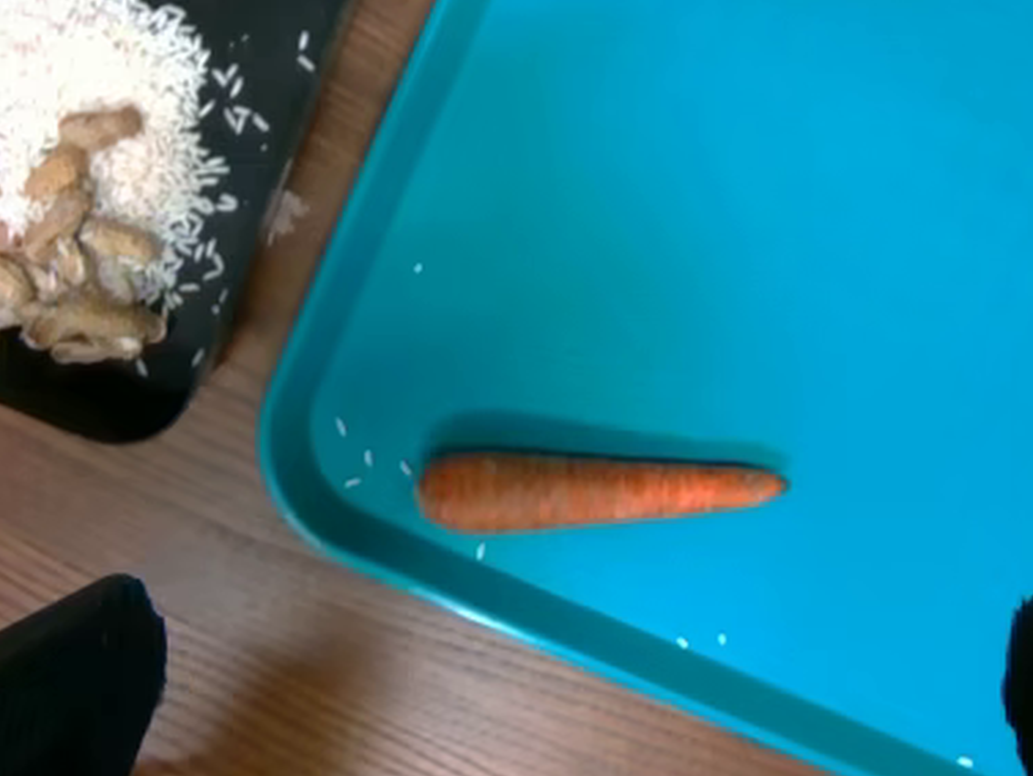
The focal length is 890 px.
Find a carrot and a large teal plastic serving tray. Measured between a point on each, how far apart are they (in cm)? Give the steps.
Carrot: at (489, 492), depth: about 30.2 cm
Large teal plastic serving tray: at (853, 198), depth: about 31.6 cm
Gap in the image plane: about 16.3 cm
Depth gap = 31.6 - 30.2 = 1.4 cm
Distance = sqrt(gap in the image plane^2 + depth gap^2) = sqrt(16.3^2 + 1.4^2) = 16.4 cm
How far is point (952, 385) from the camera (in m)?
0.33
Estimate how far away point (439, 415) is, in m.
0.32
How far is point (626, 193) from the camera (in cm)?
31.3
